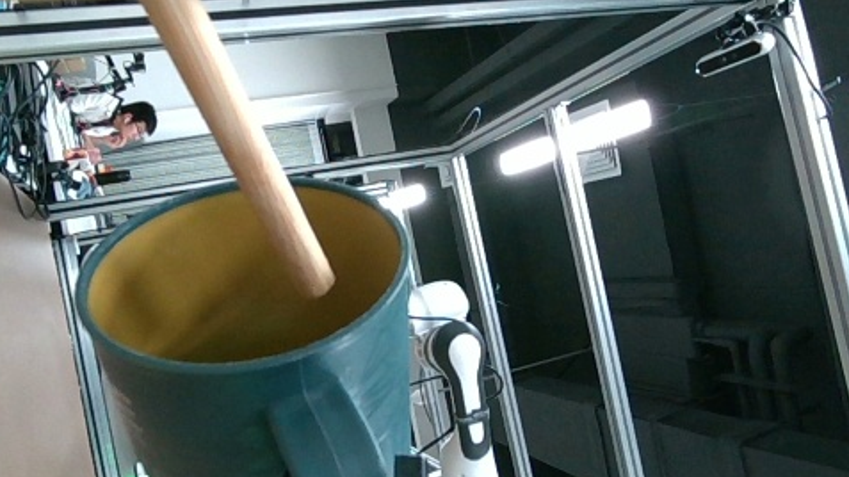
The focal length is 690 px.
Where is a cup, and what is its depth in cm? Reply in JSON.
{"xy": [218, 388], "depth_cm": 12.5}
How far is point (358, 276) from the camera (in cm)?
17.4
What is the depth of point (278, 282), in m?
0.179
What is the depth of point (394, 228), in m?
0.166
